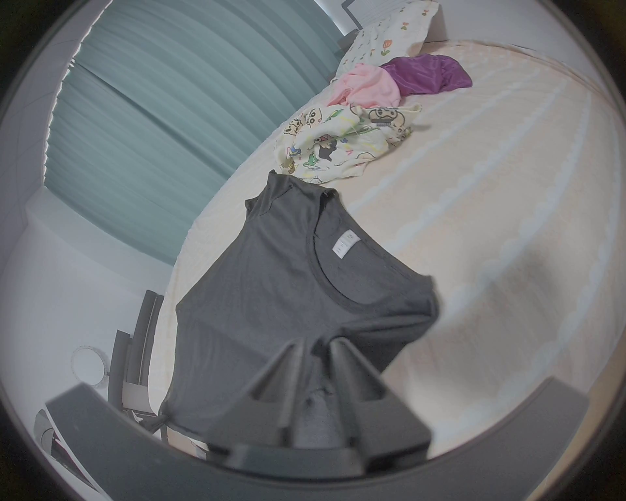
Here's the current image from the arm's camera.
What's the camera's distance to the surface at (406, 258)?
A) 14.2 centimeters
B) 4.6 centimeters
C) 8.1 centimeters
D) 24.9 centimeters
A) 14.2 centimeters

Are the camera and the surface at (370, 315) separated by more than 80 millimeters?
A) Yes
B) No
A) Yes

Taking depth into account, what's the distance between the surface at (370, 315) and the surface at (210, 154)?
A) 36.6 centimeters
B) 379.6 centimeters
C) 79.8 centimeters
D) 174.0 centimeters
D) 174.0 centimeters

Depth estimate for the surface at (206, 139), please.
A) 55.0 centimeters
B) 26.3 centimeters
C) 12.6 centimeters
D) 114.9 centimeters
D) 114.9 centimeters

